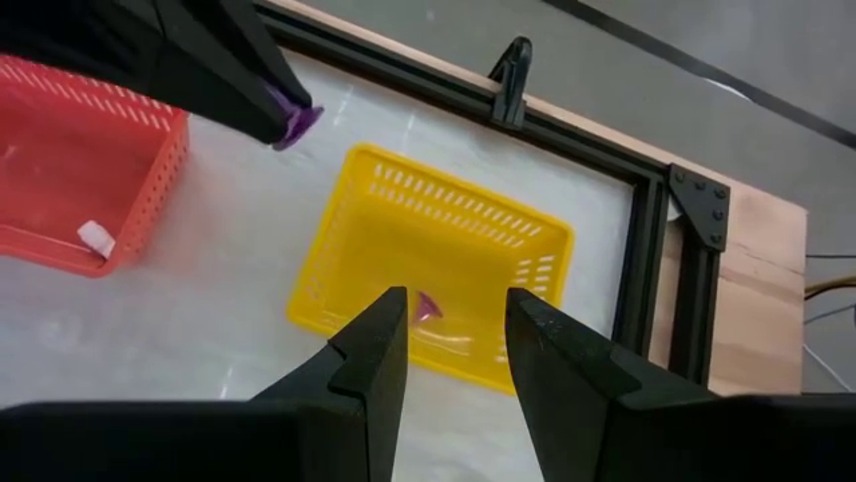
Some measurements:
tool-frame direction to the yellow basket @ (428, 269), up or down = down
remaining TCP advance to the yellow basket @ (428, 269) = 7 inches
